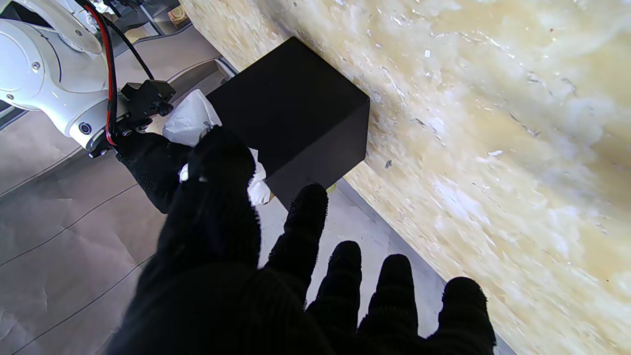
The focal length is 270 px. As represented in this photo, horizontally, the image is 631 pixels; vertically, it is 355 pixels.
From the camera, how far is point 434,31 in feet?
0.586

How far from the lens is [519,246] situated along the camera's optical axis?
0.252 meters

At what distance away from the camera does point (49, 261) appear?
627 mm

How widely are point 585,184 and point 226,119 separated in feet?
1.038

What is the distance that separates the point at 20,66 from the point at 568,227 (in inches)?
18.89

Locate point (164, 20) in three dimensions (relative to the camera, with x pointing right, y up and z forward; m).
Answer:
(-0.556, 0.602, 0.999)

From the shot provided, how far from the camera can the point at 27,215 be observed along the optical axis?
2.329 feet

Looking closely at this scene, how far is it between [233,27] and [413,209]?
0.488m

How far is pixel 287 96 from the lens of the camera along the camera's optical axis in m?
0.314

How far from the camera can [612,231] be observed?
0.544ft

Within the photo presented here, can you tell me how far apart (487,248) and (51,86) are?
485 mm

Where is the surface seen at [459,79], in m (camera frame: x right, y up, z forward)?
(0.102, 0.072, 0.187)

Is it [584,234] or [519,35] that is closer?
[519,35]

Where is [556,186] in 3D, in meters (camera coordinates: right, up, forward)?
(0.163, -0.003, 0.178)

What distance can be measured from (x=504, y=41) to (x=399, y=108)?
12.2 cm

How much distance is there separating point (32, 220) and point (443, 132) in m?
0.983

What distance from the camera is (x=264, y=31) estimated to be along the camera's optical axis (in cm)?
41.8

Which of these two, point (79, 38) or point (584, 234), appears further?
point (79, 38)

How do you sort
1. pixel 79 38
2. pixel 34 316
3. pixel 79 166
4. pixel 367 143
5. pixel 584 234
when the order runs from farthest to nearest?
1. pixel 79 166
2. pixel 34 316
3. pixel 367 143
4. pixel 79 38
5. pixel 584 234

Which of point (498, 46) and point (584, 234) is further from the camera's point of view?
point (584, 234)

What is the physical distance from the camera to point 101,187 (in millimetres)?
737

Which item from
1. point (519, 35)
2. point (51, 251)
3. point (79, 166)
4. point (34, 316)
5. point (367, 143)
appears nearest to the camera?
point (519, 35)

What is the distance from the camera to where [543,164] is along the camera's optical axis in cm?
17.7
